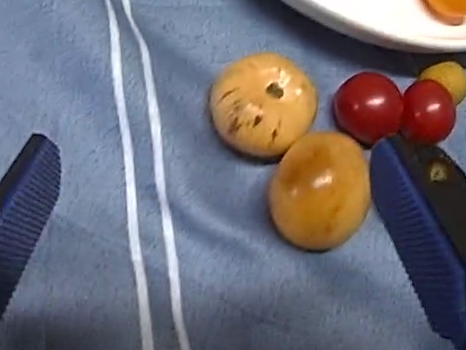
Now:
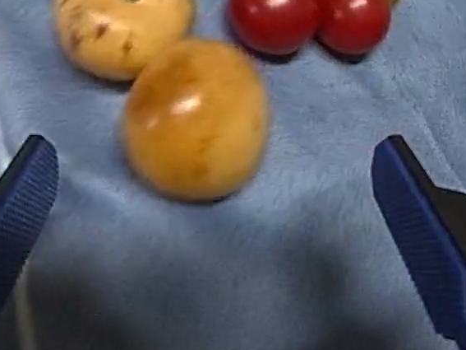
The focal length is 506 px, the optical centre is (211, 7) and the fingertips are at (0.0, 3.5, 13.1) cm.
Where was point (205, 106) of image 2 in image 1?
[336, 183]
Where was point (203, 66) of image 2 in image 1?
[337, 154]
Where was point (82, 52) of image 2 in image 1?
[239, 135]
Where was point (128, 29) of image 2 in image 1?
[277, 120]
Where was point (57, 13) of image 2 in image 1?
[217, 102]
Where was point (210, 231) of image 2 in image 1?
[321, 273]
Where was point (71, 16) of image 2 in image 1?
[233, 107]
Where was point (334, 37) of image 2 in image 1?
[413, 132]
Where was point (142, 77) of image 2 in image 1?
[289, 159]
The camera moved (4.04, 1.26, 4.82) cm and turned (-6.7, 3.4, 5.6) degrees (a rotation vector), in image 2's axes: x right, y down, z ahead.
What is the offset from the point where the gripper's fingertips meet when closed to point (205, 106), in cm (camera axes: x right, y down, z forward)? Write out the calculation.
Same point in image 1: (336, 183)
Lens distortion: too large to triangulate
Depth by eye ≈ 12.5 cm
Right of the camera = (x − centre x) × depth / focal length = (205 − 211) × 12.5 / 506 = -0.1 cm
Down from the camera = (y − centre y) × depth / focal length = (106 − 7) × 12.5 / 506 = 2.4 cm
From the fingertips = (right, down, depth) − fingertips = (-0.1, 2.4, 12.5) − (0.0, 3.5, 13.1) = (-0.1, -1.1, -0.6) cm
Would the fingertips close on that exact spot? maybe
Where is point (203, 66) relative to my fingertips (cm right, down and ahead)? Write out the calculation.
Same point in image 1: (337, 154)
Lens distortion: too large to triangulate
Depth by eye ≈ 13.0 cm
Right of the camera = (x − centre x) × depth / focal length = (203 − 211) × 13.0 / 506 = -0.2 cm
Down from the camera = (y − centre y) × depth / focal length = (66 − 7) × 13.0 / 506 = 1.5 cm
From the fingertips = (right, down, depth) − fingertips = (-0.2, 1.5, 13.0) − (0.0, 3.5, 13.1) = (-0.2, -2.0, -0.1) cm
Would the fingertips close on that exact spot? no
